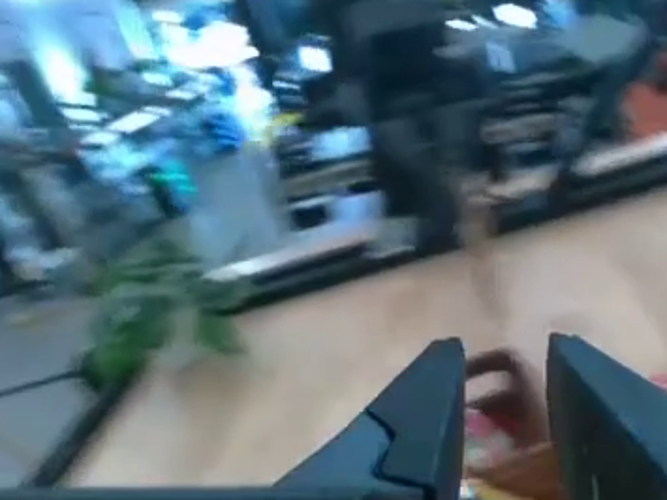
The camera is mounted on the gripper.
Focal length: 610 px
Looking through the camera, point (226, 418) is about 0.582 m away.
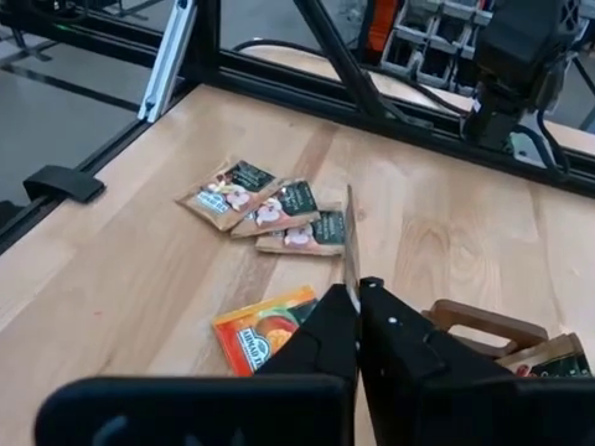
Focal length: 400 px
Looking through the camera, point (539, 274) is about 0.356 m away.
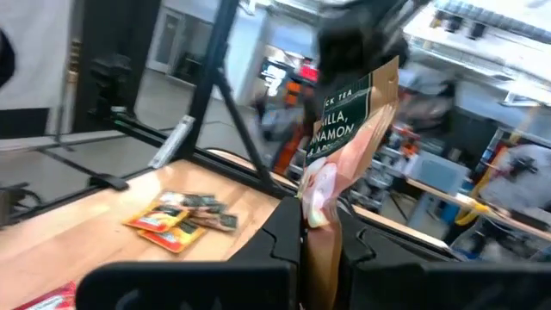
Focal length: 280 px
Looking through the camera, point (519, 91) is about 3.522 m away.
